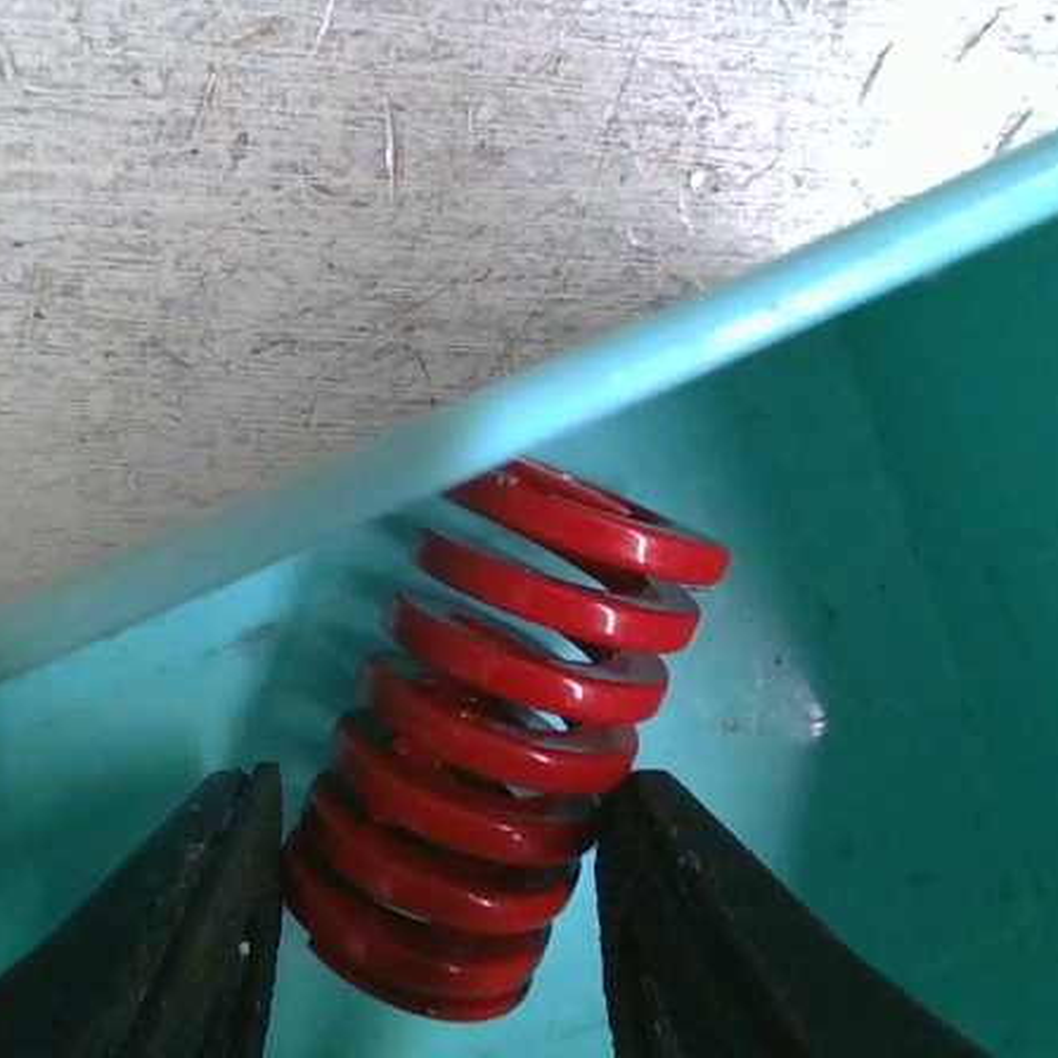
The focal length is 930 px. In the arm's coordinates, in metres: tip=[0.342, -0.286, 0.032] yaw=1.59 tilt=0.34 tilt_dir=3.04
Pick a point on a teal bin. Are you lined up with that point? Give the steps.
Teal bin: at (952, 441)
Spot straight below the gripper: (453, 825)
Gap right in the picture ~ 0.053 m
Gap up in the picture ~ 0.039 m
Picture right, in the arm's axes = (cos(yaw), sin(yaw)) = (cos(1.59), sin(1.59)) = (-0.019, 1.000)
Picture up, in the arm's axes = (-sin(yaw), cos(yaw)) = (-1.000, -0.019)
Move = gap right * picture right + gap up * picture up = 0.053 * (-0.019, 1.000) + 0.039 * (-1.000, -0.019) = (-0.040, 0.052) m
Goal = tip + move = (0.342, -0.286) + (-0.040, 0.052) = (0.302, -0.234) m
Length of the move = sqrt((-0.040)**2 + 0.052**2) = 0.066 m
Lined up (within 0.02 m)? 0.066 >= 0.02, so no
